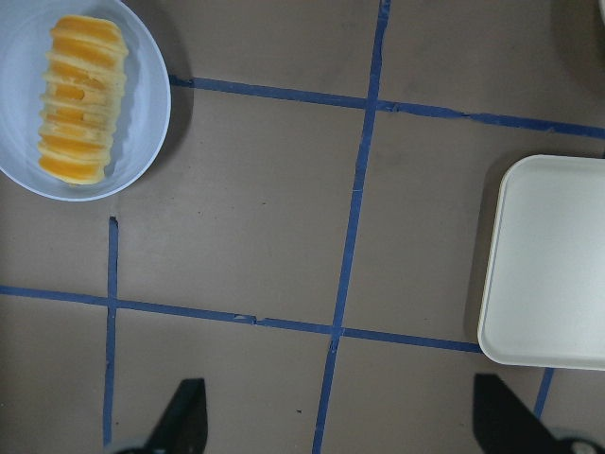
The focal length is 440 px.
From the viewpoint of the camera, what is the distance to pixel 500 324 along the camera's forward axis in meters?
0.468

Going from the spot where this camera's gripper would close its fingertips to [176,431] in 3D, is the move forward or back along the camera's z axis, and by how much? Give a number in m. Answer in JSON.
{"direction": "back", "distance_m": 0.047}

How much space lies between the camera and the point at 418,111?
424 millimetres

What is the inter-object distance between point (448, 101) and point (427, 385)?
30.5 centimetres

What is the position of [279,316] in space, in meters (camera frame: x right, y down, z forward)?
(-0.031, 0.100, 0.474)

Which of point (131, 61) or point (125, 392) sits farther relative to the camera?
point (125, 392)

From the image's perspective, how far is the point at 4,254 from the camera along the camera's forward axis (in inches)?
18.43

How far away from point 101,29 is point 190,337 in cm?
31.7

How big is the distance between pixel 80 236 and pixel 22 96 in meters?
0.149

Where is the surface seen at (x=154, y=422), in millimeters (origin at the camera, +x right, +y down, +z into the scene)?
(-178, 230, 506)

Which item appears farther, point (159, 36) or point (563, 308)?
point (563, 308)

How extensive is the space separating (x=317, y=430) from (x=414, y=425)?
0.366 feet

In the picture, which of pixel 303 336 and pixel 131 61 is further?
pixel 303 336

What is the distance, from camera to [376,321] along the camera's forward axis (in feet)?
1.549

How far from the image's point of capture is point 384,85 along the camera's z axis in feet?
1.378

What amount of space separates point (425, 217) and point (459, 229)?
3.8 cm

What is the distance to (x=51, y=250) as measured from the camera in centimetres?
46.5

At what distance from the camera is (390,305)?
46.8 centimetres

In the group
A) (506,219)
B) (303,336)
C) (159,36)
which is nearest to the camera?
(159,36)

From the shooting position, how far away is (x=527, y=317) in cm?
46.5

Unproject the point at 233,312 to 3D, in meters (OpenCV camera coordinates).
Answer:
(-0.082, 0.096, 0.474)

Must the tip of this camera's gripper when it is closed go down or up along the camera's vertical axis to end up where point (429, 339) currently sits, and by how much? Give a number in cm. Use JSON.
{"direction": "down", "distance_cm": 6.5}

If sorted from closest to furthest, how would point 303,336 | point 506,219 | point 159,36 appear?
1. point 159,36
2. point 506,219
3. point 303,336

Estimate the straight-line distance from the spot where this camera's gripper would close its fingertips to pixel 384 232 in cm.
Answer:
30.4

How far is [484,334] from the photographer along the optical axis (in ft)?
1.540

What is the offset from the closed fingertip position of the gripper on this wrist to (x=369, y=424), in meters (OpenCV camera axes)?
(0.059, 0.169, 0.340)

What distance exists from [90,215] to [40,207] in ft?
0.176
